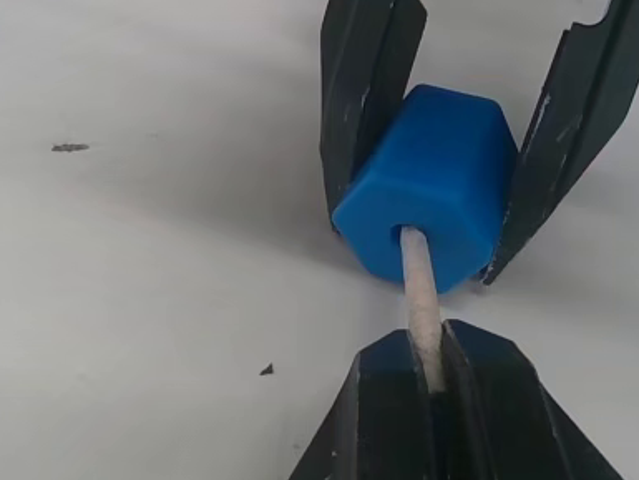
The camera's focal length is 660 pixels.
Query: The point at column 146, row 29 to the point at column 291, row 143, how far in millimeters?
Result: 56
Query: The point at column 292, row 361 to the point at column 422, row 186, how far in millimeters?
Result: 38
Query: The point at column 29, row 341 to the point at column 191, row 138, how far in millimeters?
Result: 57
Query: distance from camera to the point at column 465, row 122 in millimeters?
Result: 119
